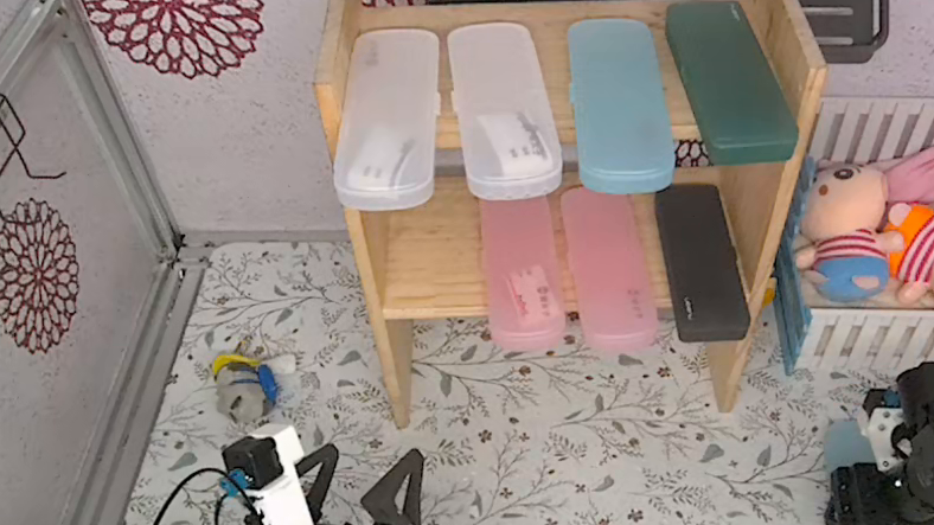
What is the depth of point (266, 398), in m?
1.032
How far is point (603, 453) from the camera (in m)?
1.021
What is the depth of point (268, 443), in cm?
63.1
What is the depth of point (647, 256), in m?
0.920
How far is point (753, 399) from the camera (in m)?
1.066
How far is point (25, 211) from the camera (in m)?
0.958
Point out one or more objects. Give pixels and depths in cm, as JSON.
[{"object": "black pencil case", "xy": [705, 276], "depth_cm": 89.6}, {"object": "small toy figure", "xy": [245, 390], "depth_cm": 101.8}]
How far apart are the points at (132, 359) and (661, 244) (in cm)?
72.4
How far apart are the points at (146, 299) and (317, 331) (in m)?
0.290
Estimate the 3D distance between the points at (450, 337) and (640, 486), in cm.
31.4
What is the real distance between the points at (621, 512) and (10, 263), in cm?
70.4
